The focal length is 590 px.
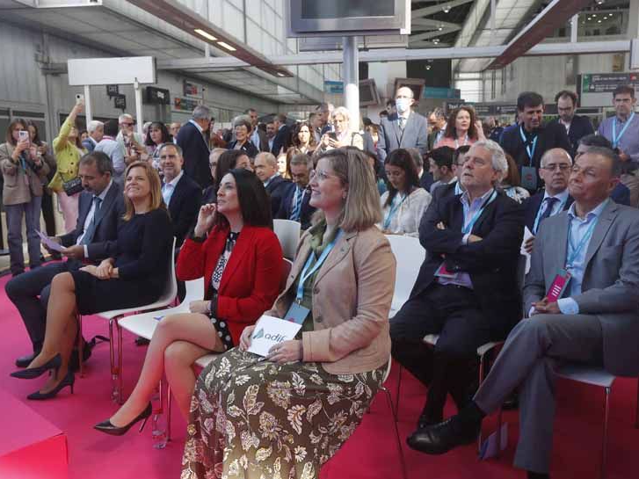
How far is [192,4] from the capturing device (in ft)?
38.8

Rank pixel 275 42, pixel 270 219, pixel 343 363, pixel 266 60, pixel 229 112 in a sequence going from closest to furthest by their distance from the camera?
1. pixel 343 363
2. pixel 270 219
3. pixel 266 60
4. pixel 275 42
5. pixel 229 112

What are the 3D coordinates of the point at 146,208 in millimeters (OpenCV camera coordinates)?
(-980, -174, 3323)

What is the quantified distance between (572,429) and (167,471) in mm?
1872

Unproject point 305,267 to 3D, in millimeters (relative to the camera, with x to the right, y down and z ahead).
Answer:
(-55, 111, 2311)

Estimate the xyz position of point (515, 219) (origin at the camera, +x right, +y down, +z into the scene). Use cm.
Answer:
(93, -10, 278)

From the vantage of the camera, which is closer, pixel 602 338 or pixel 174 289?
pixel 602 338

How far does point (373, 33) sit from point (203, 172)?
8.14 feet

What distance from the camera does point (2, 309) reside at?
506 cm

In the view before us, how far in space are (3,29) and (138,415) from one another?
1147 cm

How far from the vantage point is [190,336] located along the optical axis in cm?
243

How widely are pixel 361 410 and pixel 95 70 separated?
26.0ft

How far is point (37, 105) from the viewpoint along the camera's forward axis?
41.2 ft

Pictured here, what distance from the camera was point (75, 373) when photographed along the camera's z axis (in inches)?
142

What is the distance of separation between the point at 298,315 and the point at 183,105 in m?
18.0

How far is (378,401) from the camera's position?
3.16 m

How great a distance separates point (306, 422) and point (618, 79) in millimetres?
17247

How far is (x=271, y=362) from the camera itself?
2.09 m

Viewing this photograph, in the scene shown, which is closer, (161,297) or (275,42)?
(161,297)

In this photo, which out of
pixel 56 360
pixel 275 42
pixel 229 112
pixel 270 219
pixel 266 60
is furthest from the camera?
pixel 229 112

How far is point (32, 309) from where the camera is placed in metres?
3.49

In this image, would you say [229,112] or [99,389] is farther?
[229,112]

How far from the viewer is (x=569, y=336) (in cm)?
226
